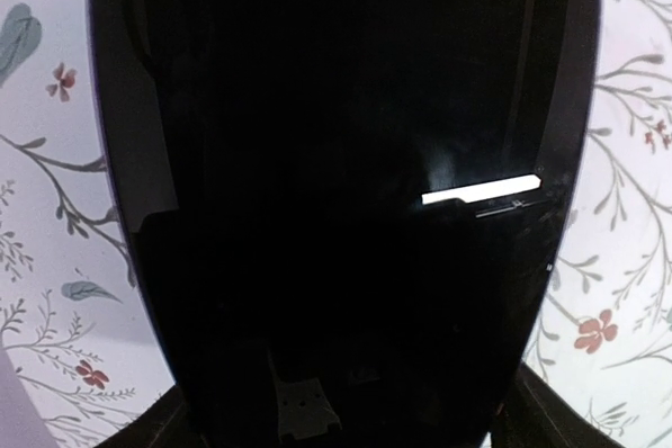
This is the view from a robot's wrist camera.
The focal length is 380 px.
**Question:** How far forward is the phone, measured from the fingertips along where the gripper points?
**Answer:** 17 mm.

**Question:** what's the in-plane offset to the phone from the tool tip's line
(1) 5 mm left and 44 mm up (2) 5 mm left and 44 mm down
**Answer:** 1

